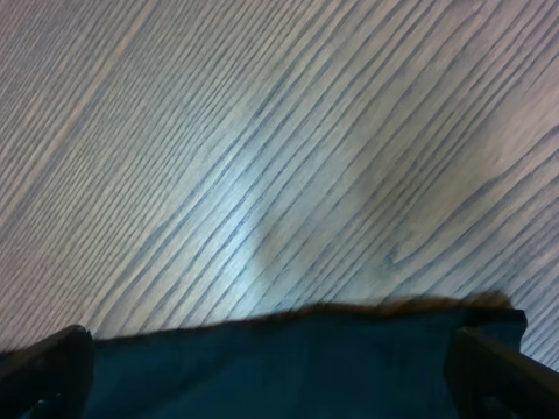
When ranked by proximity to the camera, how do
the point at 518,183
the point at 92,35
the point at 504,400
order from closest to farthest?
the point at 504,400, the point at 518,183, the point at 92,35

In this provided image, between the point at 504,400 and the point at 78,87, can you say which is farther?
the point at 78,87

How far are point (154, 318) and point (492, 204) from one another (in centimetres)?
21.6

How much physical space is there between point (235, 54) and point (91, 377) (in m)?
0.189

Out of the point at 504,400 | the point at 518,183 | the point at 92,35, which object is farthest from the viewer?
the point at 92,35

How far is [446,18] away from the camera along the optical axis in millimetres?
210

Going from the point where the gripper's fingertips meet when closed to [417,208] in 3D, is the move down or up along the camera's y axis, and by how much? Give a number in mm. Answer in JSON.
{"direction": "up", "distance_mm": 35}

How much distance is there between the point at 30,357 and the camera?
2.82 inches

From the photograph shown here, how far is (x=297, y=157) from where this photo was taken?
0.738ft

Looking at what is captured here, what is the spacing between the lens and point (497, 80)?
0.686 feet

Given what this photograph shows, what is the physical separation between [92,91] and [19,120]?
56 mm

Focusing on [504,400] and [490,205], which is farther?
[490,205]

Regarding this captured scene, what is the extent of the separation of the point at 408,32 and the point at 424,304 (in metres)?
0.156

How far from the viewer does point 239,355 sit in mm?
236

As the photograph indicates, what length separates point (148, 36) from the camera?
0.230 metres

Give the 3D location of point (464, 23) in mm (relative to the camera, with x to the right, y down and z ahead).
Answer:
(102, -102, 209)

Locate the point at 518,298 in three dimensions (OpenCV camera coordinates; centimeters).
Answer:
(13.6, 5.1, 21.7)

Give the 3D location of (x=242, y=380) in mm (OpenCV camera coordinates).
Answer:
(-23, 108, 237)

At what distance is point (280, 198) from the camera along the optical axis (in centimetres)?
22.8

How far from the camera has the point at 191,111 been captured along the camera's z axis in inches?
9.07

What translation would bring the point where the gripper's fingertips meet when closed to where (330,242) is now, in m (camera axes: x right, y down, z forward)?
(0.033, -0.015, 0.131)

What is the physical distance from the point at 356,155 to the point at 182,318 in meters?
0.149

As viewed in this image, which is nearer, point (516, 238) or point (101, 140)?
point (516, 238)

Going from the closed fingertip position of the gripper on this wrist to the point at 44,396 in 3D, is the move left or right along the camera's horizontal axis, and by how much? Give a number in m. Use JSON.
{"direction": "left", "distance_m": 0.045}

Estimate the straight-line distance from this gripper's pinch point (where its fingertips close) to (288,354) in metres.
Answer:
0.148

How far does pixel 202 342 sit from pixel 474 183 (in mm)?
189

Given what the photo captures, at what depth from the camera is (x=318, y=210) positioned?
0.741 ft
